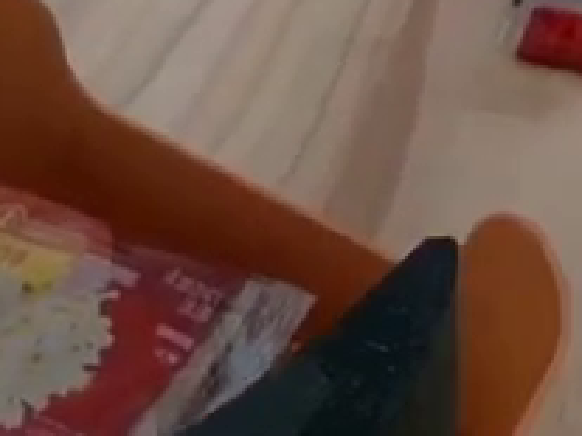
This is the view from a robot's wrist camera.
Prompt: Measure the straight-line distance from pixel (437,167) to pixel (82,223).
(A) 0.10 m
(B) 0.20 m
(C) 0.43 m
(D) 0.04 m
Response: (B) 0.20 m

Prompt: Compute the depth of pixel (40,341) in camera coordinates.
(A) 0.53 m
(B) 0.26 m
Response: (B) 0.26 m

Prompt: What is the depth value of pixel (437,167)?
(A) 0.44 m
(B) 0.87 m
(C) 0.62 m
Response: (A) 0.44 m

Prompt: What depth does the camera see pixel (82,223) at?
(A) 0.29 m
(B) 0.06 m
(C) 0.14 m
(D) 0.62 m
Response: (A) 0.29 m

Prompt: Give the 3D distance separating pixel (40,341) and pixel (192,341).
(A) 0.04 m
(B) 0.02 m
Response: (A) 0.04 m

